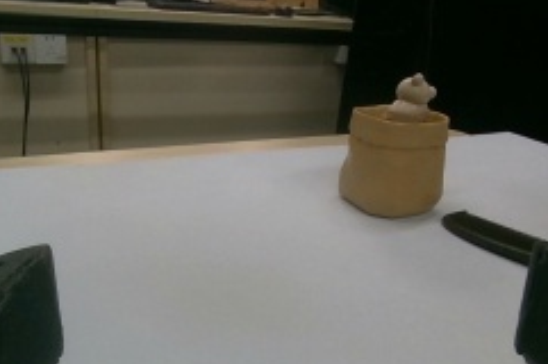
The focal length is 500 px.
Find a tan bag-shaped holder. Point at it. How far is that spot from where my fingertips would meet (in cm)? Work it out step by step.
Where the fingertips would meet: pixel (281, 265), depth ≈ 11.4 cm
Tan bag-shaped holder: pixel (389, 174), depth ≈ 38.2 cm
Forward = object depth - fingertip depth = 38.2 - 11.4 = 26.8 cm
Right of the fingertips ≈ 10.7 cm
Down from the fingertips ≈ -5.3 cm
Distance = √(forward² + right² + down²) = √(26.8² + 10.7² + (-5.3)²) = 29.3 cm
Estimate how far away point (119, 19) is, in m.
1.375
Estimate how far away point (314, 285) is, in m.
0.299
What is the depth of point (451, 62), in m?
1.197
